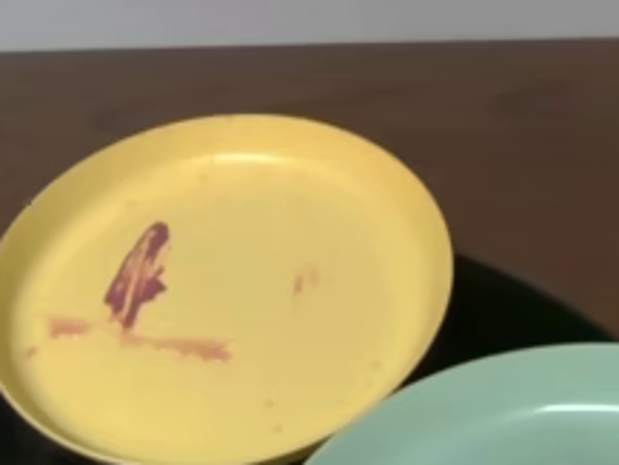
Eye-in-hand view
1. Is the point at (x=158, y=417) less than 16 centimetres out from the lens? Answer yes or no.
no
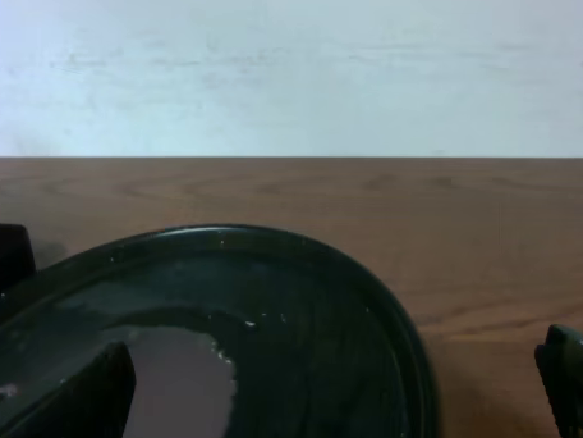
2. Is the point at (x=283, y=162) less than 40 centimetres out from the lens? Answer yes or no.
no
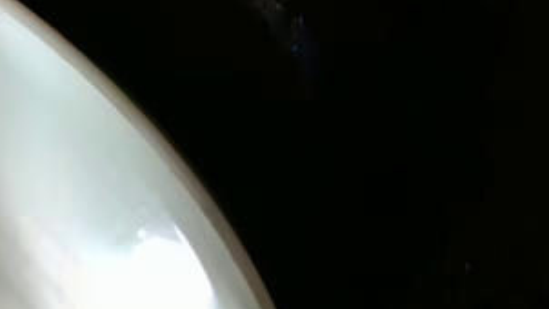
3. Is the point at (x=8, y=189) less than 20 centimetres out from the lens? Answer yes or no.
yes
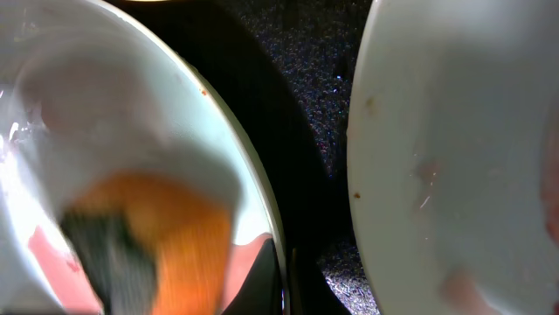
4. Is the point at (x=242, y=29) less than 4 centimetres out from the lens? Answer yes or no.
no
